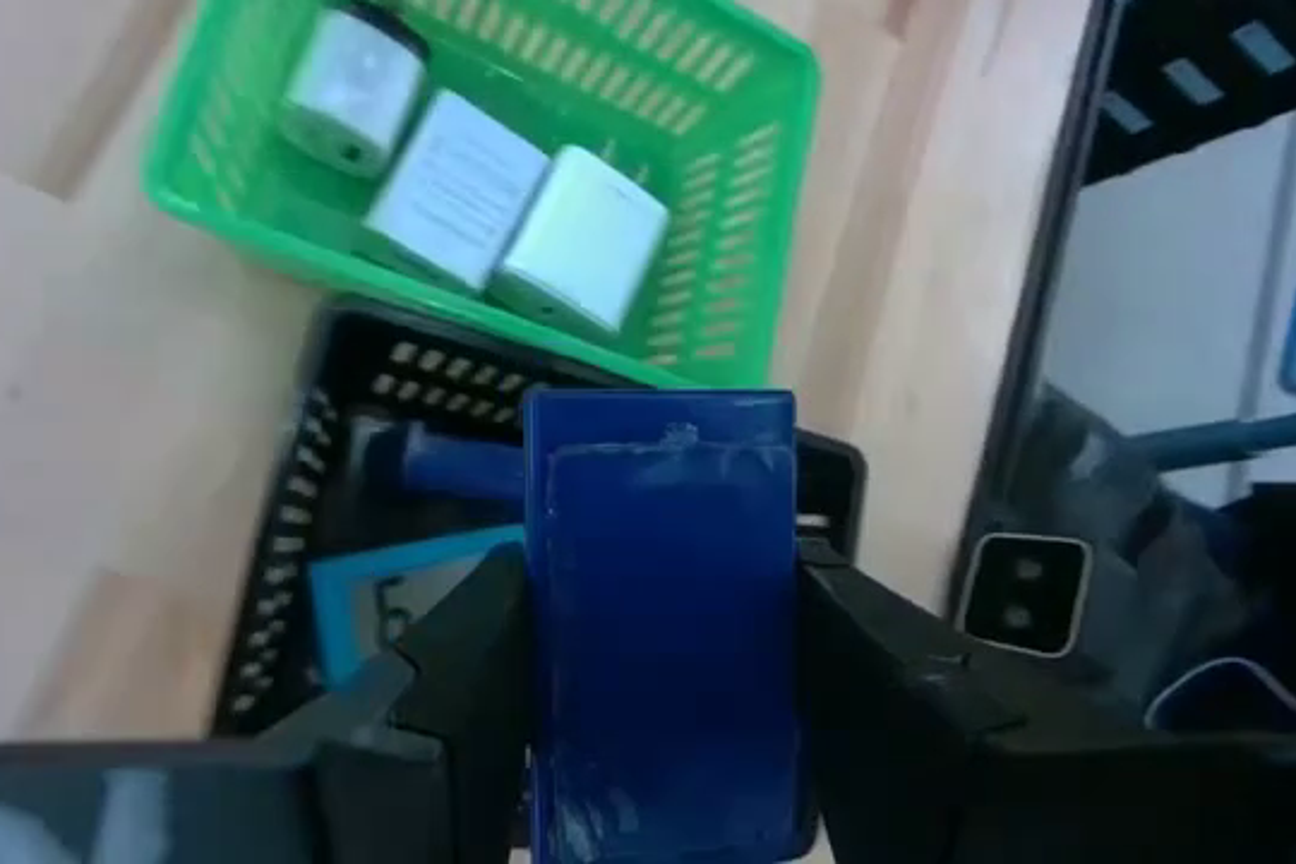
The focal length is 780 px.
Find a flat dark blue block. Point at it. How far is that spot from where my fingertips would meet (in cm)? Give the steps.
Where the fingertips would meet: at (659, 575), depth ≈ 11.0 cm
Flat dark blue block: at (666, 610), depth ≈ 8.7 cm
Forward = object depth - fingertip depth = 8.7 - 11.0 = -2.3 cm
Right of the fingertips ≈ -0.1 cm
Down from the fingertips ≈ 0.0 cm
Total distance = √(forward² + right² + down²) = √((-2.3)² + (-0.1)² + 0.0²) = 2.3 cm
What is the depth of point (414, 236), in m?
0.203
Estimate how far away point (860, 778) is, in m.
0.076
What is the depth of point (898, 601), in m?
0.085
